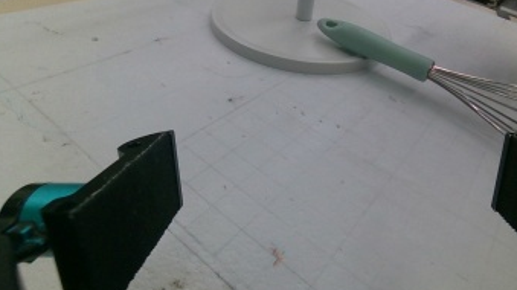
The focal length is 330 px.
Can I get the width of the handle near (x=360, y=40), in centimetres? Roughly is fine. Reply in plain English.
A gripper closing on the handle near (x=360, y=40) needs an opening of about 2 cm.
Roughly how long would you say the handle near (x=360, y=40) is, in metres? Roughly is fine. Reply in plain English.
Measured end to end, the handle near (x=360, y=40) is approximately 0.12 m.
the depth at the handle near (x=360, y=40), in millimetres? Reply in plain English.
The z-distance from the camera to the handle near (x=360, y=40) is 325 mm.
